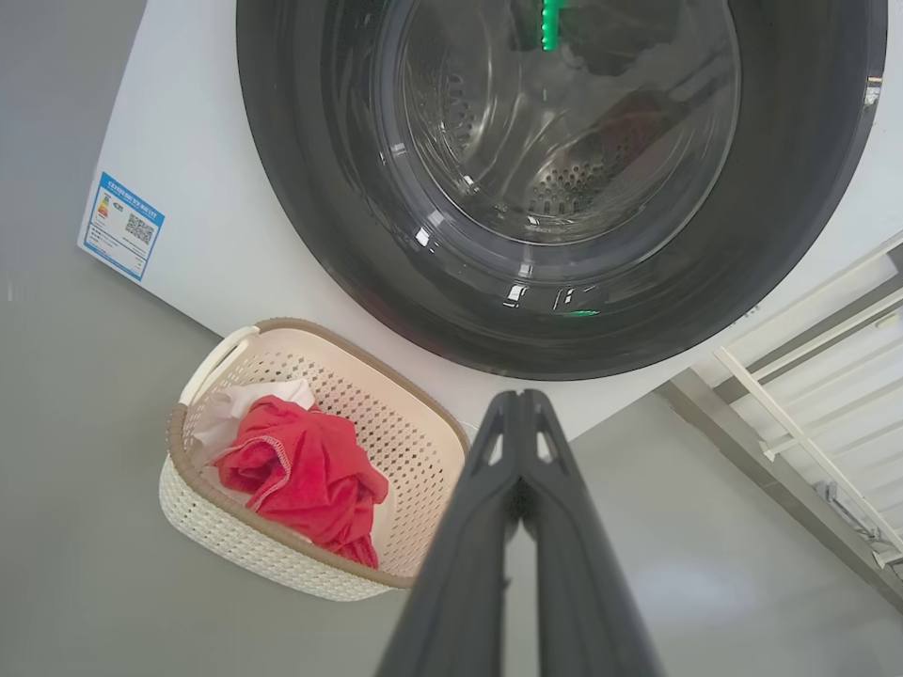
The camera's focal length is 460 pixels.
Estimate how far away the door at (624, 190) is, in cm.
38.3
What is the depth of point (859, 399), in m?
1.60
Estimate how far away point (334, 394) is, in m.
0.55
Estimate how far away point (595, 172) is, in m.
0.43
